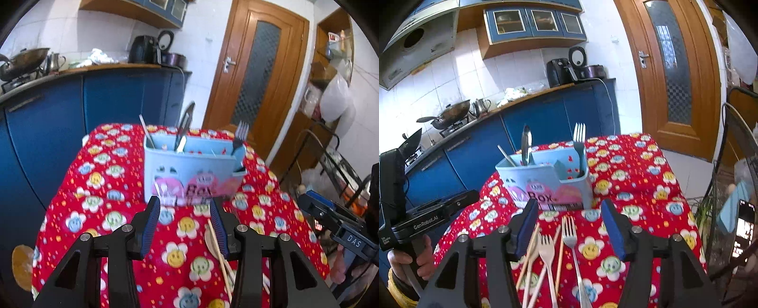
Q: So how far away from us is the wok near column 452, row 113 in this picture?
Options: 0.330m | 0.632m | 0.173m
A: 0.632m
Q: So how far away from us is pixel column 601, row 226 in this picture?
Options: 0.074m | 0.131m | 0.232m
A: 0.232m
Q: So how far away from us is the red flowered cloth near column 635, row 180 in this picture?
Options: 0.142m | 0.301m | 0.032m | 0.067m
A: 0.301m
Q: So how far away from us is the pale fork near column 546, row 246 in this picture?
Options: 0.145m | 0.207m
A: 0.207m
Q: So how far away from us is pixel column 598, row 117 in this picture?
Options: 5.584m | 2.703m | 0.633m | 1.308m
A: 1.308m
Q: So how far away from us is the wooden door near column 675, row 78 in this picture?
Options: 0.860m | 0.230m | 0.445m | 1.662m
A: 0.860m
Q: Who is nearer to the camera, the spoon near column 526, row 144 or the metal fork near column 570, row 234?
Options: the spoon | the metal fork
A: the metal fork
